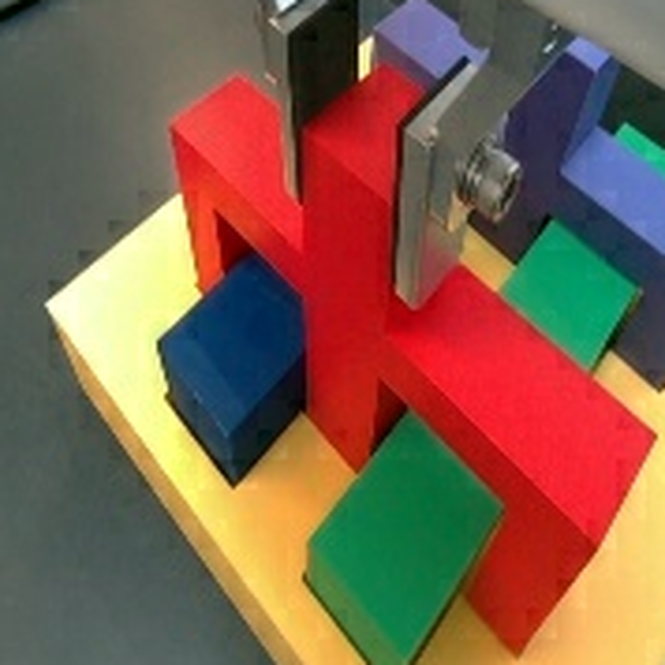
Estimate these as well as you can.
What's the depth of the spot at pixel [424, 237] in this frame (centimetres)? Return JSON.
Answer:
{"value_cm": 12.1}
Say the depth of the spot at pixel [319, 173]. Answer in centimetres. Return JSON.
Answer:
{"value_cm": 14.1}
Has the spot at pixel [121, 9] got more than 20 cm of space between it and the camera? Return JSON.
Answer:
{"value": true}
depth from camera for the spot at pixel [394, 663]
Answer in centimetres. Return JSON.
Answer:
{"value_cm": 16.1}
